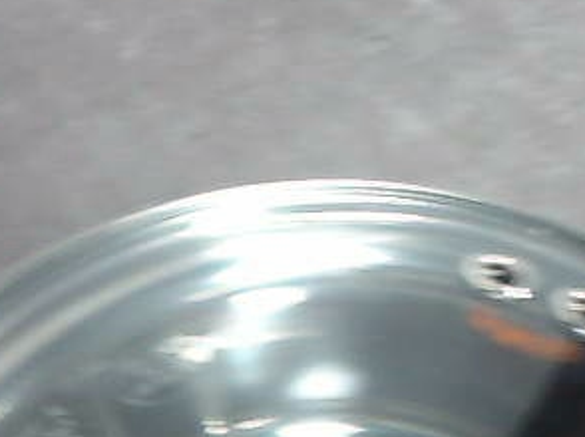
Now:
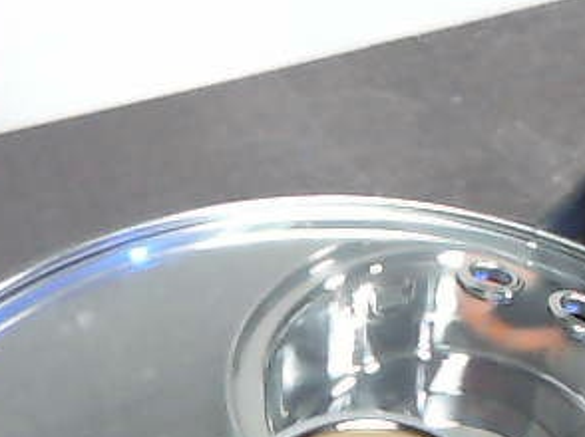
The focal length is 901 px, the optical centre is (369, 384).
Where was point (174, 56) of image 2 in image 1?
out of view
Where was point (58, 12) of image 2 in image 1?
out of view
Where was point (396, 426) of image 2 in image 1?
moved
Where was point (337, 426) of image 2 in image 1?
moved
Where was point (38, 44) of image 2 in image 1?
out of view
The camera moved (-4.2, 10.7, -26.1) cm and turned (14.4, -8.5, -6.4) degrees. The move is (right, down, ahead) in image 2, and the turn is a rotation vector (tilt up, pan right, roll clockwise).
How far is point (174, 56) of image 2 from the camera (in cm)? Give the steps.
Same point in image 1: out of view, so can't triangulate
Depth: about 82.2 cm
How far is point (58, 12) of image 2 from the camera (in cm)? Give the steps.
Same point in image 1: out of view, so can't triangulate
Depth: about 75.2 cm
